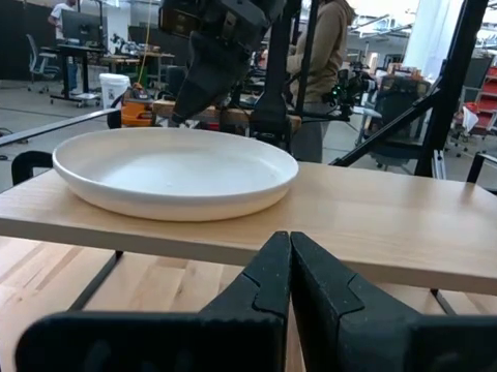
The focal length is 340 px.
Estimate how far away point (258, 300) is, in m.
0.062
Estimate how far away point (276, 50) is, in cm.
67.4
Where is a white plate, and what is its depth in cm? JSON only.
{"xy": [177, 169], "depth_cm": 30.2}
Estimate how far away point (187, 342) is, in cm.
3.4
